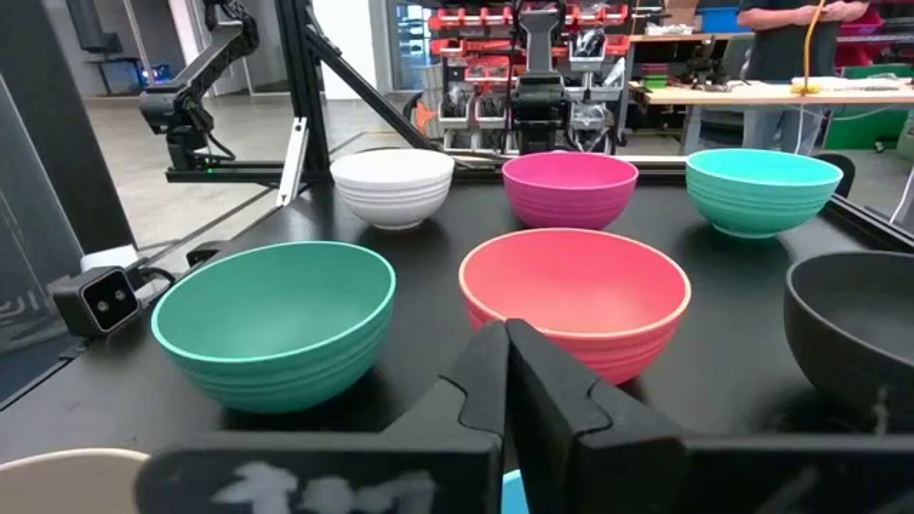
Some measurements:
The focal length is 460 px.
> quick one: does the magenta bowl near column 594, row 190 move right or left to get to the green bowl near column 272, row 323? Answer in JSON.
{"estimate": "left"}
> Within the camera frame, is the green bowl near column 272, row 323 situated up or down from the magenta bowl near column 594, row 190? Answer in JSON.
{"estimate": "down"}
